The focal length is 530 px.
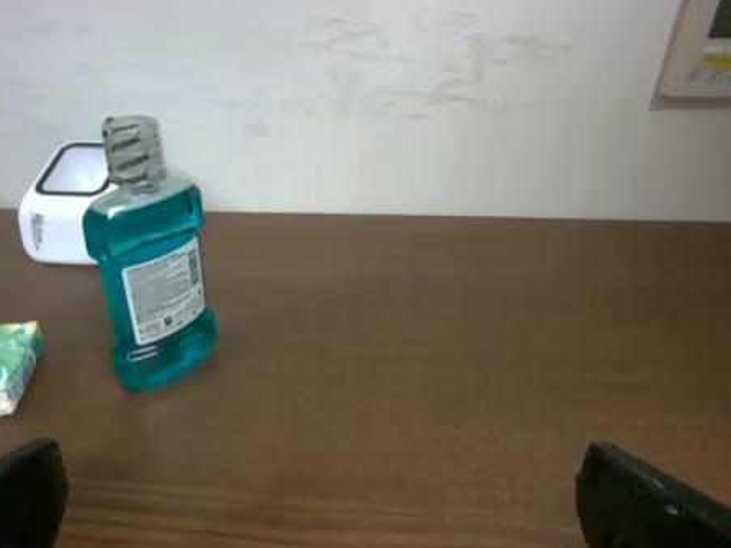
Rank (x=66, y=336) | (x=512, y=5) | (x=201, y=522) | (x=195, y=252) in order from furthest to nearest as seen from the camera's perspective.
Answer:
1. (x=512, y=5)
2. (x=66, y=336)
3. (x=195, y=252)
4. (x=201, y=522)

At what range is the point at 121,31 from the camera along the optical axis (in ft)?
1.71

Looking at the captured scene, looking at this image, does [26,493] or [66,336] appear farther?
[66,336]

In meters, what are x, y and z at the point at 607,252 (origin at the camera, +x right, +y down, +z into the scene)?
(0.249, -0.022, 0.573)

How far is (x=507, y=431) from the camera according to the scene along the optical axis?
0.34 metres

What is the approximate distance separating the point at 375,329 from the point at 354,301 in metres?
0.04

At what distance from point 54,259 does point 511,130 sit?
1.611 feet

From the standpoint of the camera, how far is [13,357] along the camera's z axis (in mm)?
333

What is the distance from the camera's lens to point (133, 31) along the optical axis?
1.713ft

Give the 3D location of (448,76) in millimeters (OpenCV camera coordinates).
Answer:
(86, -206, 561)

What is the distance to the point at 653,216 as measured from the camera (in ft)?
2.14

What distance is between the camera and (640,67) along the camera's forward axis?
1.854 ft

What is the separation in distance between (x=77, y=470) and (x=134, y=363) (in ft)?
0.24

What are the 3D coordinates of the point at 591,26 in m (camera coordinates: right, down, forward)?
(0.222, -0.245, 0.544)

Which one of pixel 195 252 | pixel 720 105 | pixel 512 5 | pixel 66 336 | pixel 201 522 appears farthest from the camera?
pixel 720 105

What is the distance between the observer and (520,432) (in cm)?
34.0

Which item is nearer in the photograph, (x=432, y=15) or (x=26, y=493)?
(x=26, y=493)

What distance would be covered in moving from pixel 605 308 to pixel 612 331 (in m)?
0.04

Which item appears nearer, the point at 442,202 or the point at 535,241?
the point at 535,241

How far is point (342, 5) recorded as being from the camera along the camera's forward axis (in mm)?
521

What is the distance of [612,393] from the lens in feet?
1.24

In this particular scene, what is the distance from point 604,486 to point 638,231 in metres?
0.60

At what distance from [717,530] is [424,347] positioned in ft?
1.13
